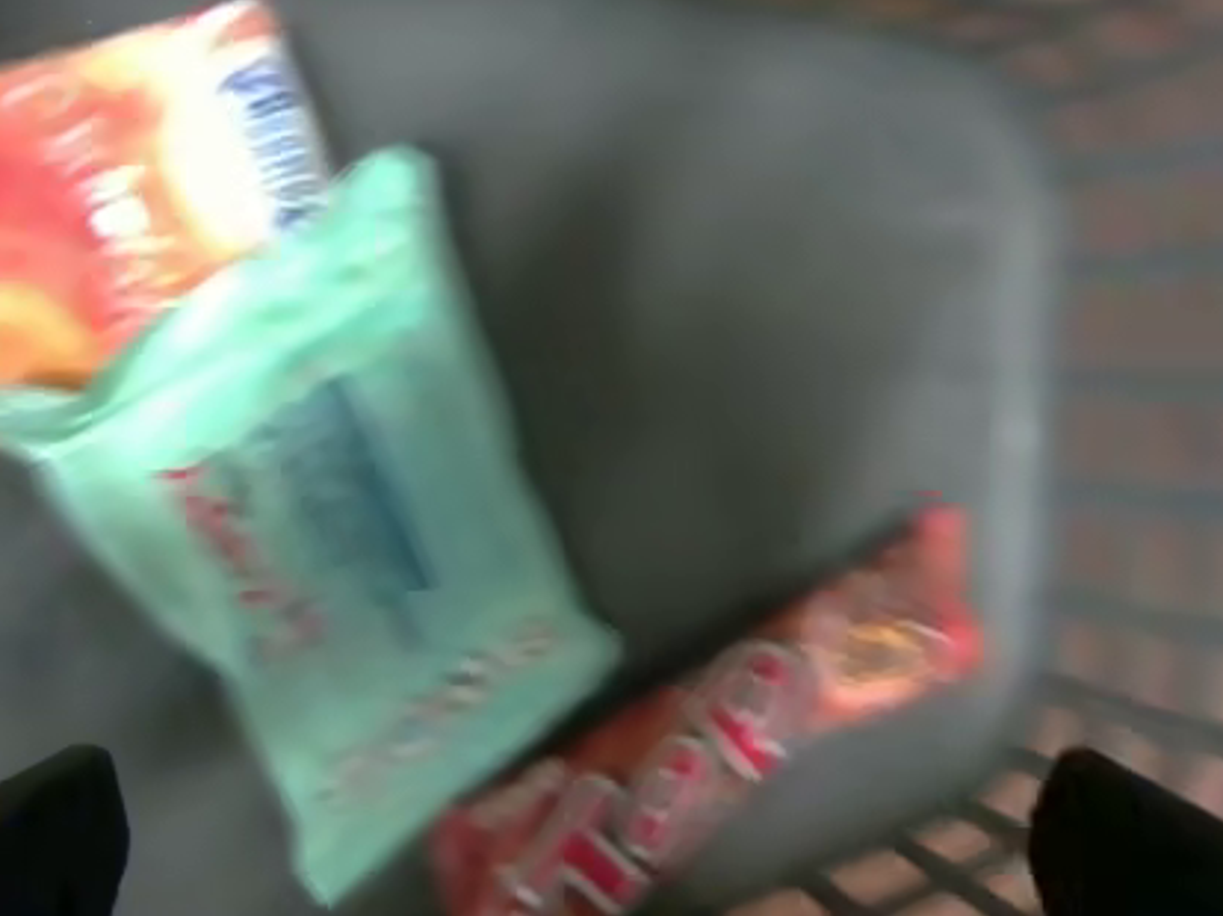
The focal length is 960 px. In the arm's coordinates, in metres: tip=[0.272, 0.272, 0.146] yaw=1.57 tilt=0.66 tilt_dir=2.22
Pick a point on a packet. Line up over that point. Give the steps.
Packet: pixel (42, 190)
Going straight down, the gripper lands at: (290, 607)
Gap right in the image ≈ -0.039 m
Gap up in the image ≈ 0.072 m
Image right, in the arm's axes = (cos(yaw), sin(yaw)) = (cos(1.57), sin(1.57)) = (0.001, 1.000)
Image up, in the arm's axes = (-sin(yaw), cos(yaw)) = (-1.000, 0.001)
Move = gap right × image right + gap up × image up = -0.039 × (0.001, 1.000) + 0.072 × (-1.000, 0.001) = (-0.072, -0.039) m
Target = tip + move = (0.272, 0.272) + (-0.072, -0.039) = (0.200, 0.233) m
Distance to move = √((-0.072)² + (-0.039)²) = 0.082 m
Lined up to begin with (within 0.02 m)? 0.082 ≥ 0.02, so no
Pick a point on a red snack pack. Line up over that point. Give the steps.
Red snack pack: pixel (553, 849)
Going straight down, the gripper lands at: (290, 607)
Gap right in the image ≈ 0.060 m
Gap up in the image ≈ -0.063 m
Image right, in the arm's axes = (cos(yaw), sin(yaw)) = (cos(1.57), sin(1.57)) = (0.001, 1.000)
Image up, in the arm's axes = (-sin(yaw), cos(yaw)) = (-1.000, 0.001)
Move = gap right × image right + gap up × image up = 0.060 × (0.001, 1.000) + (-0.063) × (-1.000, 0.001) = (0.063, 0.060) m
Target = tip + move = (0.272, 0.272) + (0.063, 0.060) = (0.335, 0.332) m
Distance to move = √(0.063² + 0.060²) = 0.087 m
Lined up to begin with (within 0.02 m)? 0.087 ≥ 0.02, so no
